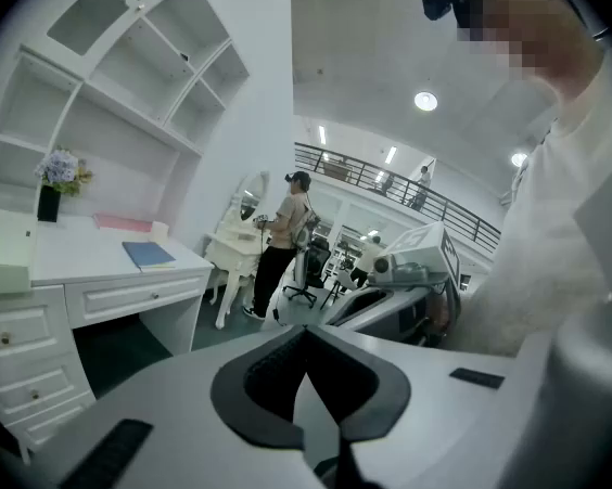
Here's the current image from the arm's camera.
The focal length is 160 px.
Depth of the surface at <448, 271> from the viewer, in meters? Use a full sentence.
Along the camera's viewing axis, the surface at <448, 271> is 0.14 metres out.
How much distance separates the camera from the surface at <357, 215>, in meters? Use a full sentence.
The depth of the surface at <357, 215> is 4.11 metres.
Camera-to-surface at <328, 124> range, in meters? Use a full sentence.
The surface at <328, 124> appears at a camera distance of 4.31 metres.
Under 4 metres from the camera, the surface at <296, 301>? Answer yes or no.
yes
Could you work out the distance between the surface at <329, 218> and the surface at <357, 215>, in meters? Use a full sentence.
The straight-line distance between the surface at <329, 218> and the surface at <357, 215> is 0.75 metres.
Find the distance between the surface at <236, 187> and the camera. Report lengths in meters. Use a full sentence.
Relative to the camera, the surface at <236, 187> sits at a depth of 1.44 metres.
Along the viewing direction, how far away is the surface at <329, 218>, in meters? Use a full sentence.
The camera's distance to the surface at <329, 218> comes out to 4.13 metres.
